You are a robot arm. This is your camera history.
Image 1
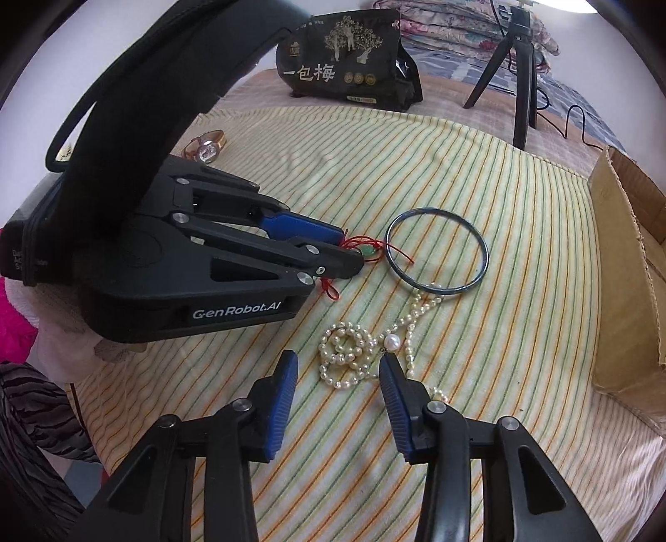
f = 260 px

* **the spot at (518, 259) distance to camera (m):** 0.139
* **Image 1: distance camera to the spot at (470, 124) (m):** 0.237
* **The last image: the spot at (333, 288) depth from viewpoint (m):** 0.152
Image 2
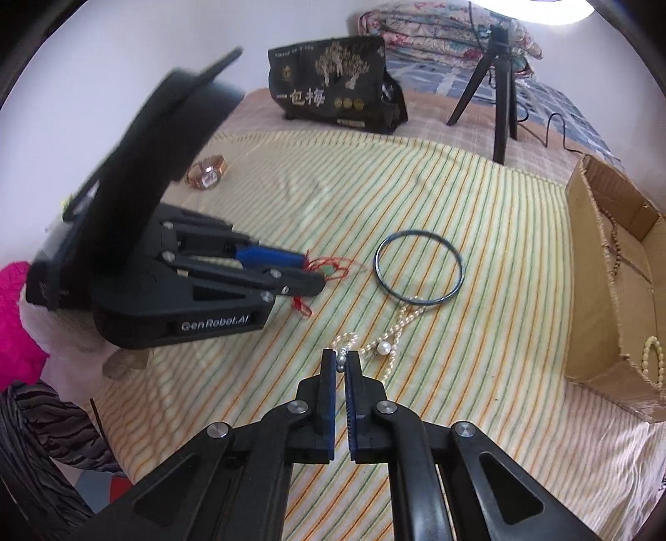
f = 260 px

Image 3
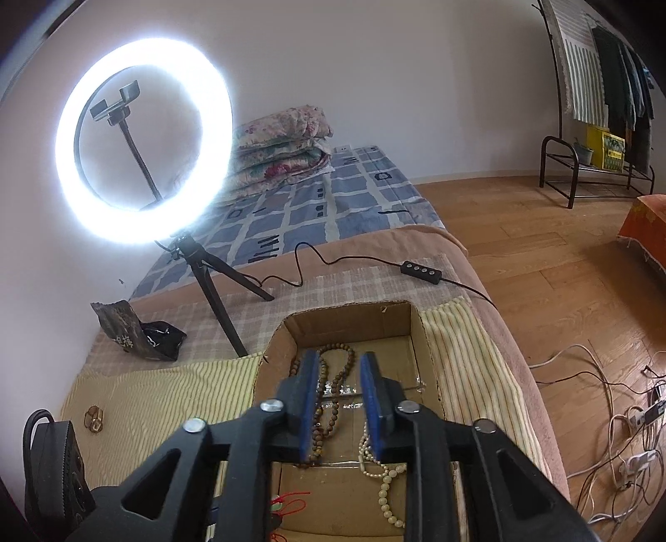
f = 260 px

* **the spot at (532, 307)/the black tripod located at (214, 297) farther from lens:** spot at (532, 307)
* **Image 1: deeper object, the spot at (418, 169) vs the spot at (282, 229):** spot at (418, 169)
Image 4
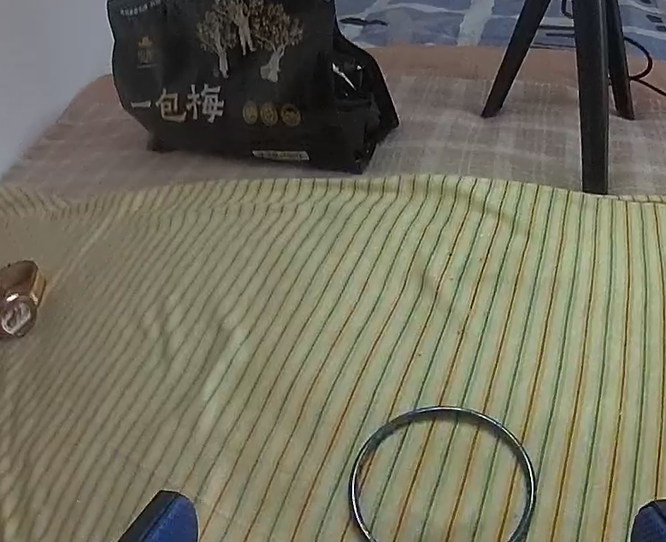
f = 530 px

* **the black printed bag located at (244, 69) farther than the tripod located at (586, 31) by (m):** 0.087
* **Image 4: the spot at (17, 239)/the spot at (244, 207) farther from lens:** spot at (17, 239)
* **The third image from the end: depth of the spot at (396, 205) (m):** 0.221
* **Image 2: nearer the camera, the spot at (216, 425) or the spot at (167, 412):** spot at (216, 425)
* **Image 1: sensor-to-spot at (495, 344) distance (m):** 0.119
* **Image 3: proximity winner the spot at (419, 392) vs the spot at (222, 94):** spot at (222, 94)
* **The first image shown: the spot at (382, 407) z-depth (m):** 0.118
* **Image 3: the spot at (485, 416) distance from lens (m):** 0.212
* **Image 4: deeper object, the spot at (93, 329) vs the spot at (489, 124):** spot at (489, 124)
